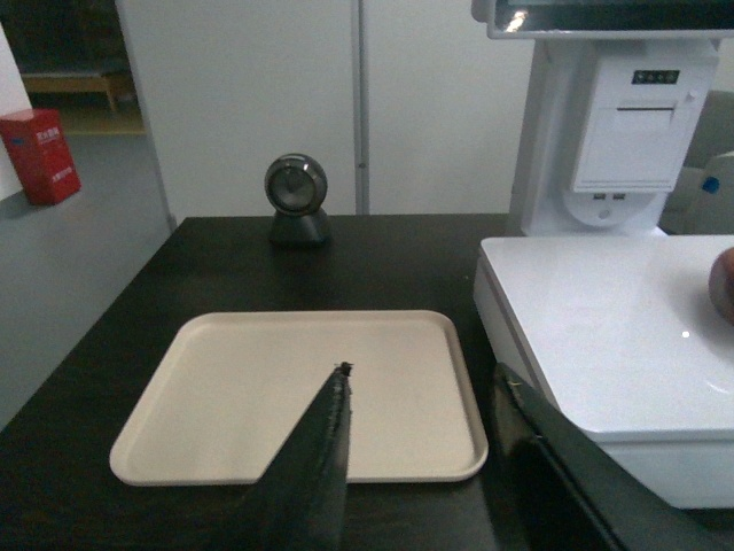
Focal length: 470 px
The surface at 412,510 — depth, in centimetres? About 33.8 cm.
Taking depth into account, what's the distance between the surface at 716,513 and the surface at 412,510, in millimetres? About 216 mm.
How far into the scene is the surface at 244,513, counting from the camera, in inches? About 2.5 in.
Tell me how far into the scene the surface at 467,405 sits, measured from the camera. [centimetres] About 41.8 cm.
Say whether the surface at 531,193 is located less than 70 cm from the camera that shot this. Yes.
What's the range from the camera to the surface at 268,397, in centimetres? About 43.6 cm.
